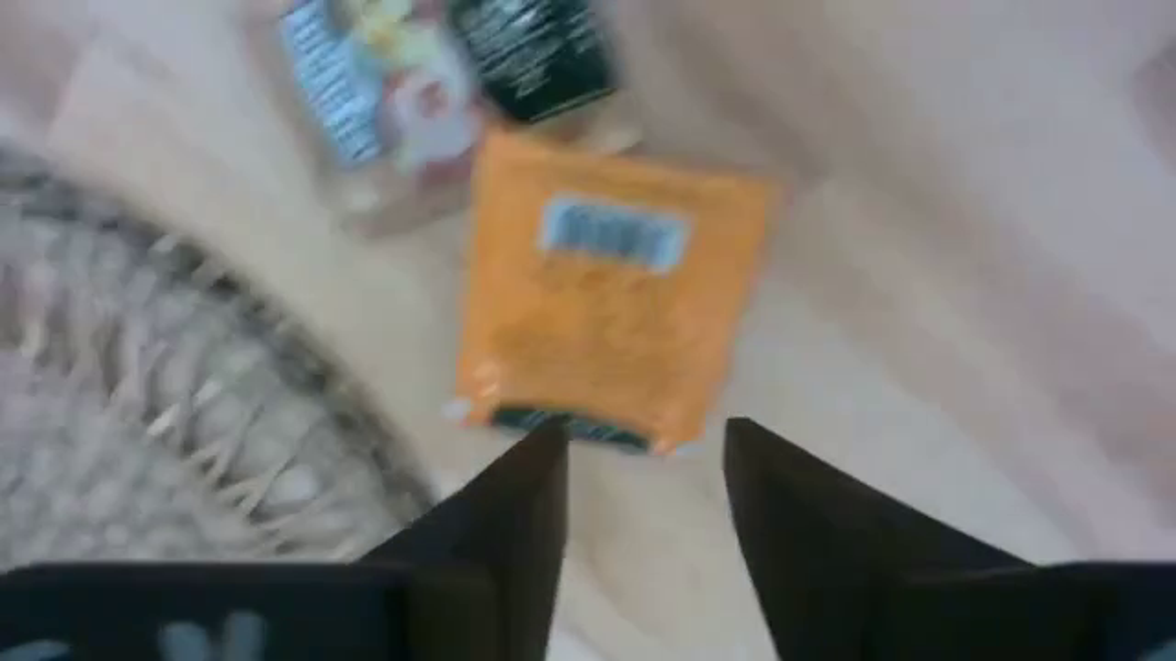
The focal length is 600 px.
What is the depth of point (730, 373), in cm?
15.0
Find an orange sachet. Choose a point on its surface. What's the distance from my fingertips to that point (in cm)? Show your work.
Where the fingertips would meet: at (647, 436), depth: about 10.9 cm
Orange sachet: at (618, 246), depth: about 13.9 cm
Ahead = object depth - fingertip depth = 13.9 - 10.9 = 3.0 cm
Right of the fingertips: about -0.4 cm
Down from the fingertips: about -3.9 cm
Total distance = sqrt(ahead^2 + right^2 + down^2) = sqrt(3.0^2 + (-0.4)^2 + (-3.9)^2) = 4.9 cm
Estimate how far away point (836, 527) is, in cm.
6.6
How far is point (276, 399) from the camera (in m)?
0.170
